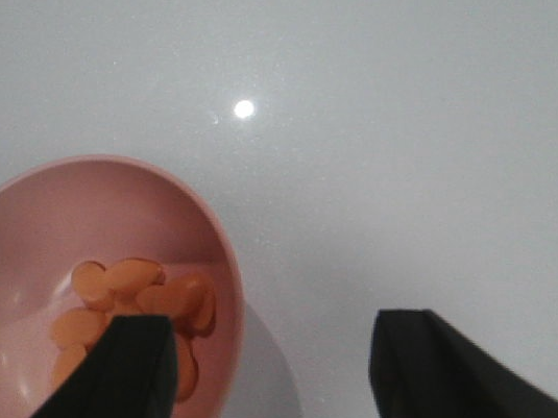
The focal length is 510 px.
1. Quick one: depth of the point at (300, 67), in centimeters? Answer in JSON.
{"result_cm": 29}
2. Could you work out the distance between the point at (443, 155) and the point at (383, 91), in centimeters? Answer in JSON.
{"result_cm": 5}
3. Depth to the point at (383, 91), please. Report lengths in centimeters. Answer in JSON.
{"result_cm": 28}
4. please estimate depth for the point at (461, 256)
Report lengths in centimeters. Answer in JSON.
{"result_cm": 24}
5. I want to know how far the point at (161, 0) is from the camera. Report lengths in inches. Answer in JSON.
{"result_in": 12}
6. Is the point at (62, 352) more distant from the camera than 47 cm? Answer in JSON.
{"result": false}
